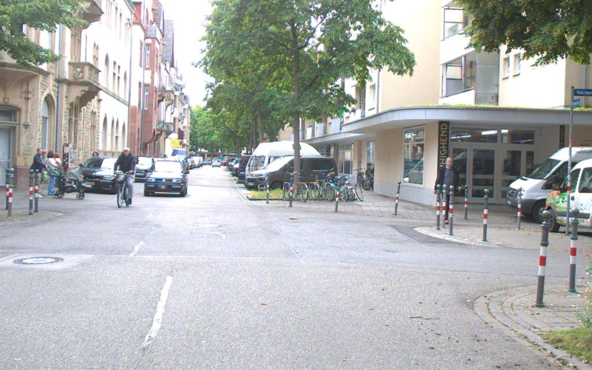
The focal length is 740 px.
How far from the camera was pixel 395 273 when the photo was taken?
33.3 feet

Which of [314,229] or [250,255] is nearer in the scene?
[250,255]

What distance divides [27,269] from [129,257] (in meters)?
1.57

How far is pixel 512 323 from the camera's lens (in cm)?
721

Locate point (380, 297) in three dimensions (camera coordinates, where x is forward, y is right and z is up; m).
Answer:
(8.32, 0.94, -1.19)

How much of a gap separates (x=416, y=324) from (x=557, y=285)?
4020 millimetres

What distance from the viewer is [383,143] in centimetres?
3591

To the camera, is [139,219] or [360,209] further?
[360,209]

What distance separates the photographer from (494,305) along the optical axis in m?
8.23

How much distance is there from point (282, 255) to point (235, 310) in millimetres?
4148

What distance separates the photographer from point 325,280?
9.15m

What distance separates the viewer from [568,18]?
1519cm

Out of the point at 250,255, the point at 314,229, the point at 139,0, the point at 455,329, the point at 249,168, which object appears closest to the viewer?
the point at 455,329

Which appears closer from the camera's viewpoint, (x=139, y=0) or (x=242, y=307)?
(x=242, y=307)

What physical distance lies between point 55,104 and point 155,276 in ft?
82.5

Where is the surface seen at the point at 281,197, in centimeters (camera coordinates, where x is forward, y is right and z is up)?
(2924, -58, -46)

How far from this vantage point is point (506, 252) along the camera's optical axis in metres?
13.4

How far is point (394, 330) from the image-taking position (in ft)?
22.0

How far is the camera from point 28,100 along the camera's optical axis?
29073 mm

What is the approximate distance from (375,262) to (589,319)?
17.5ft

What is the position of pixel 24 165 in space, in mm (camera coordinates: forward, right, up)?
(29125, -10564, 729)

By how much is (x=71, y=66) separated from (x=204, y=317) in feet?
94.7

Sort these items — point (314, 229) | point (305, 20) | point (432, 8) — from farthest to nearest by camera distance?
point (432, 8), point (305, 20), point (314, 229)
